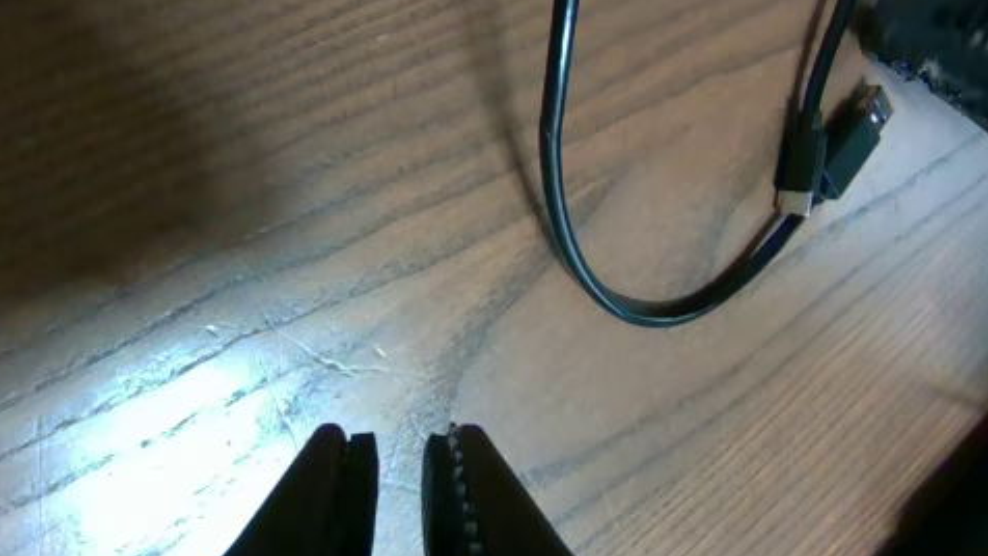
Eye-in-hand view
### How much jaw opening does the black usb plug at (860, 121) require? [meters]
About 0.017 m across.

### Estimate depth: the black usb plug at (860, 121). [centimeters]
21.3 cm or so.

